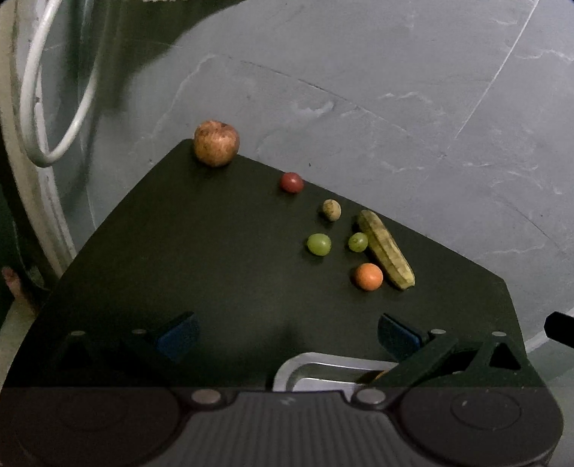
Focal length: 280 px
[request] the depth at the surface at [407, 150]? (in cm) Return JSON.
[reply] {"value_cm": 36.2}
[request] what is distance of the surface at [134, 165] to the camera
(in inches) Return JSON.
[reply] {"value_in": 17.9}
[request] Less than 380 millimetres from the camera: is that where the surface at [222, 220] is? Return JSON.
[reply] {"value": true}
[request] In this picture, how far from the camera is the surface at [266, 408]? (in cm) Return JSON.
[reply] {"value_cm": 5.3}
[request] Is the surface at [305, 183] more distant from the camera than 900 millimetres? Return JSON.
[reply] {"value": false}
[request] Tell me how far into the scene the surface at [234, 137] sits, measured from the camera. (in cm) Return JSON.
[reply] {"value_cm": 34.8}
